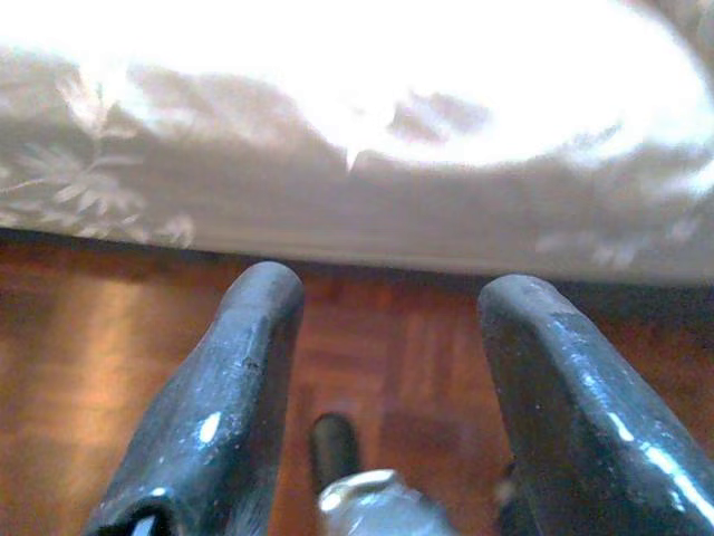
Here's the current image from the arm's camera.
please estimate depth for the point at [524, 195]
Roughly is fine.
The depth is 33 cm.

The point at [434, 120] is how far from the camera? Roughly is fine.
Close to 30 cm.

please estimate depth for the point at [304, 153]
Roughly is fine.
That's 32 cm.

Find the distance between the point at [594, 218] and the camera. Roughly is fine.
The point at [594, 218] sits about 35 cm away.

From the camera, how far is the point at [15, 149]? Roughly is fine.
35 cm or so.

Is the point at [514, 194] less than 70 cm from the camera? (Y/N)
Y.

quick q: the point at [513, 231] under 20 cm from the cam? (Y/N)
N.

